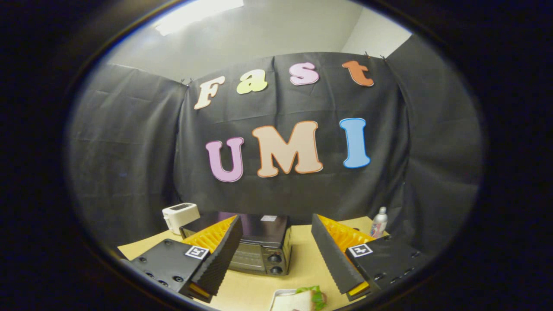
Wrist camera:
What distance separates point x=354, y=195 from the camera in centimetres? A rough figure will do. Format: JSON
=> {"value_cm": 68}
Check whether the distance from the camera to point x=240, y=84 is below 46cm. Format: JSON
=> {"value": false}
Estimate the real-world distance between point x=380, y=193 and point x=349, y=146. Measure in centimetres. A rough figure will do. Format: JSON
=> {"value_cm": 37}
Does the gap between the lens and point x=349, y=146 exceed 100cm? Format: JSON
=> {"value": false}
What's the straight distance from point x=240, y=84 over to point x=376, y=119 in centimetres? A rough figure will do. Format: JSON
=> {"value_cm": 92}
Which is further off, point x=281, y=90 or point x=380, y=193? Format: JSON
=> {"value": "point x=281, y=90"}
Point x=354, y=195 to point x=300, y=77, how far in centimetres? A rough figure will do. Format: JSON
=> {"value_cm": 87}
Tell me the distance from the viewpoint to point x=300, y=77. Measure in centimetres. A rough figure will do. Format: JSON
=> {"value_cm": 74}
